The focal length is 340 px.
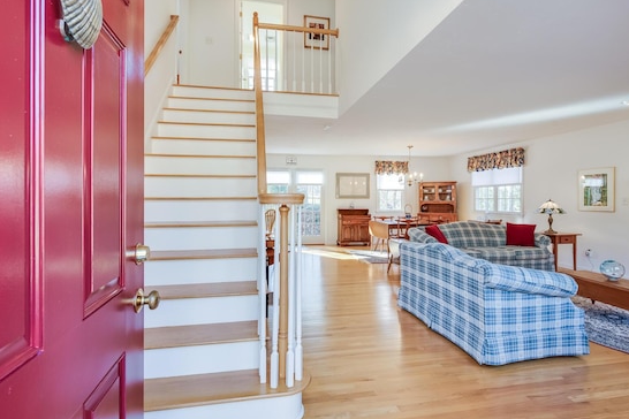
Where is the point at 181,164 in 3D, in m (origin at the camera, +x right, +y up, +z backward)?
(-1.21, 0.41, -3.10)

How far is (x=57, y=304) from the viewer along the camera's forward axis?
54cm

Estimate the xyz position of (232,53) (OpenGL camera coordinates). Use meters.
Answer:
(-1.50, 2.85, -6.21)

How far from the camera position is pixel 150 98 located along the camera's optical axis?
332 cm

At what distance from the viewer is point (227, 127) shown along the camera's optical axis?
11.8 feet

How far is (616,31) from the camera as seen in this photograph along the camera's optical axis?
7.67 ft

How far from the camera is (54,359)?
537 millimetres

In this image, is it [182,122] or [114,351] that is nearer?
[114,351]

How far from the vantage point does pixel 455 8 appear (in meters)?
2.13

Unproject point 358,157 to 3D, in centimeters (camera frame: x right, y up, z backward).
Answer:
(118, 141, -914)

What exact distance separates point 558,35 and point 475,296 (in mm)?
1952

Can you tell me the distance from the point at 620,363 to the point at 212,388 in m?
2.92

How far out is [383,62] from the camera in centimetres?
328

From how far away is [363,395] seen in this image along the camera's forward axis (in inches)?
84.2

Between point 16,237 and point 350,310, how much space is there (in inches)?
138

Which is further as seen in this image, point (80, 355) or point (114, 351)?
point (114, 351)

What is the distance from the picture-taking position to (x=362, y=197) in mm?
9110

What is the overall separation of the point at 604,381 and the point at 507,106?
10.5 feet

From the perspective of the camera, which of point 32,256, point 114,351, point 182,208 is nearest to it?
point 32,256

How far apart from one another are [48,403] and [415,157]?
378 inches

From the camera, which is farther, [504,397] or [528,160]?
[528,160]

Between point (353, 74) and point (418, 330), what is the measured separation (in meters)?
2.99

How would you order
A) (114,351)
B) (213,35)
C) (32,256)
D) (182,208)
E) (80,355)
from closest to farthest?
(32,256) < (80,355) < (114,351) < (182,208) < (213,35)
